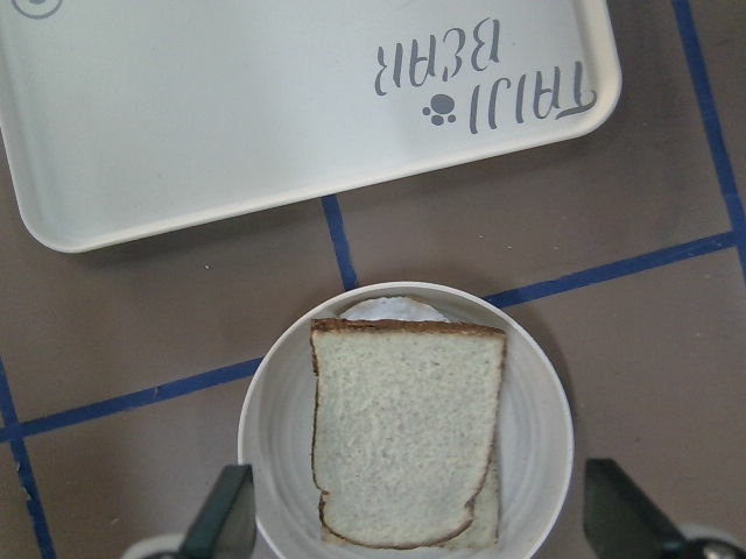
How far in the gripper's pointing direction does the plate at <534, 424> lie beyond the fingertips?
170 millimetres
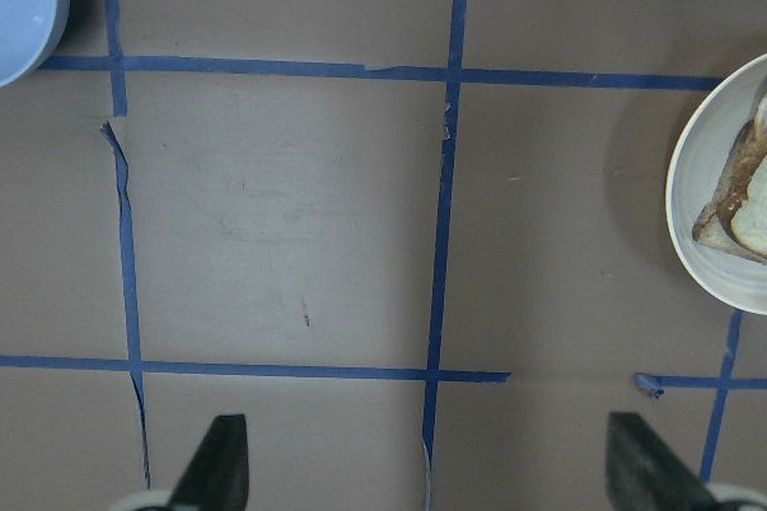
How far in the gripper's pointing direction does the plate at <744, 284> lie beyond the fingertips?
291 millimetres
